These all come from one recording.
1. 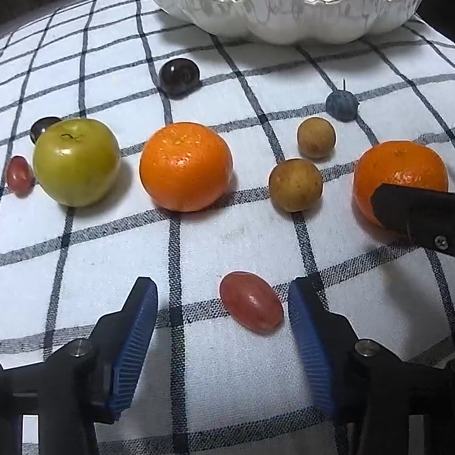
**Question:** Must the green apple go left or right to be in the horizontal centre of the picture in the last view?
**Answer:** right

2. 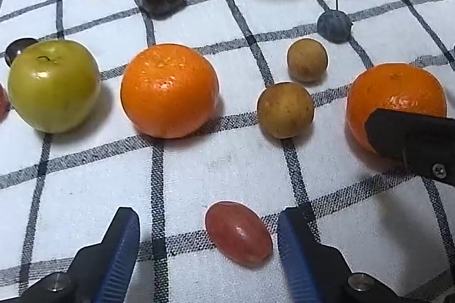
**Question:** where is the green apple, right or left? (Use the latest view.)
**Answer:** left

